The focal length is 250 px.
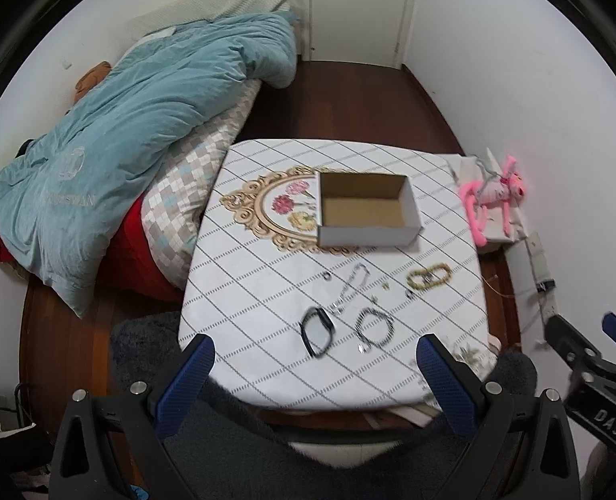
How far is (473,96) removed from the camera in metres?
0.91

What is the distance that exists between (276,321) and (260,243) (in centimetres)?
14.8

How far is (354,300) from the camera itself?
0.40 m

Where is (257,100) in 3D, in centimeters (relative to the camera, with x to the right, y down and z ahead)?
(-35.9, -105.9, 147.5)

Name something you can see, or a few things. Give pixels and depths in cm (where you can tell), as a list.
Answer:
- black band (317, 331)
- pink plush toy (492, 196): 76.1 cm
- wooden bead bracelet (428, 276)
- teal duvet (111, 144)
- patterned table (252, 296): 40.7 cm
- empty white cardboard box (367, 216): 47.3 cm

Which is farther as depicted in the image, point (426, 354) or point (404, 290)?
point (404, 290)

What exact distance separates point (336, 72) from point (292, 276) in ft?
6.73

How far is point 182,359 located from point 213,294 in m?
0.35

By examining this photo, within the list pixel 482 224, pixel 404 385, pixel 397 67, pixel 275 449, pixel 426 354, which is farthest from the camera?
pixel 397 67

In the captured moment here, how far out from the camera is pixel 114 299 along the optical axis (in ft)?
2.71

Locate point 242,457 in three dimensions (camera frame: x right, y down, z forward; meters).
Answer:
(-0.091, 0.273, 0.231)

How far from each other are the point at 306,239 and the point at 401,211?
0.20 meters

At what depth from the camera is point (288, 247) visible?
44.8 cm

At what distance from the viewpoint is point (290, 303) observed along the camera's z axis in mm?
401

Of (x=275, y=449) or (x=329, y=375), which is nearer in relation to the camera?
(x=275, y=449)

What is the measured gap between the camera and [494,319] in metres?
0.79

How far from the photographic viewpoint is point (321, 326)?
38.3cm

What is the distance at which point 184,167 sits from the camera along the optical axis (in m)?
0.51
